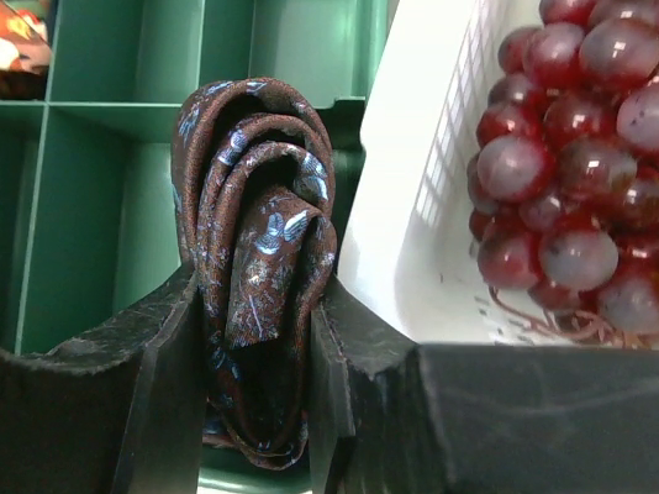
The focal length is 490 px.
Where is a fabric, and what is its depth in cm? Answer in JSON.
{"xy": [251, 156], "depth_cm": 10.7}
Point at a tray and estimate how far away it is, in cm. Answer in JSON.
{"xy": [163, 14], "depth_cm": 24.5}
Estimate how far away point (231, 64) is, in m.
0.215
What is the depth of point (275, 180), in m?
0.114
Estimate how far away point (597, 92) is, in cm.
14.6
